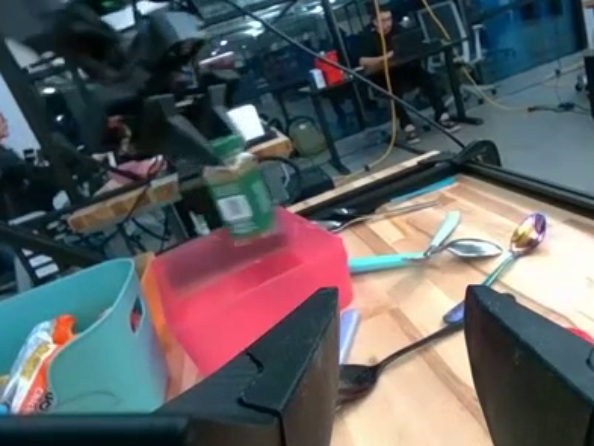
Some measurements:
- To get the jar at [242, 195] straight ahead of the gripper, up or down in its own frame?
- It's down in the gripper's frame.
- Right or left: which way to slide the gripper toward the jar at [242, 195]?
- For the jar at [242, 195], it's left.
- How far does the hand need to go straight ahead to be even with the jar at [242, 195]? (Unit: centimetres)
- Around 36.6 cm forward.
